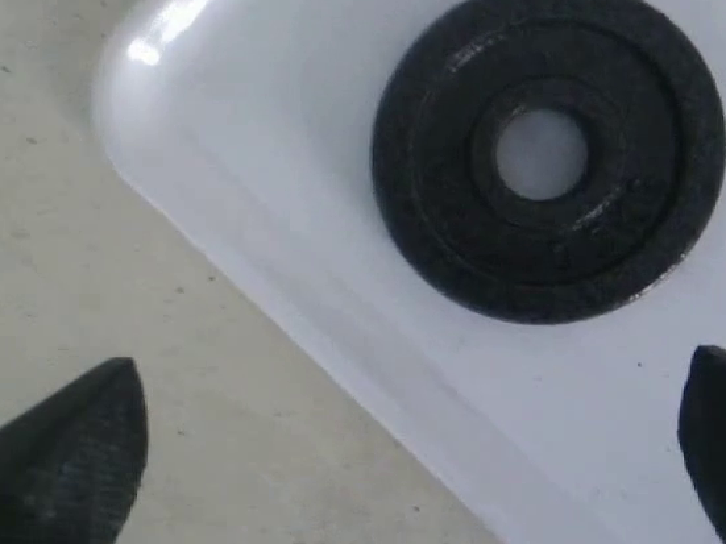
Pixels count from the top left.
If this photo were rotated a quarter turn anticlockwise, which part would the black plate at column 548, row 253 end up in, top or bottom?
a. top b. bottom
a

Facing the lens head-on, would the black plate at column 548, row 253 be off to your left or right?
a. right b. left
b

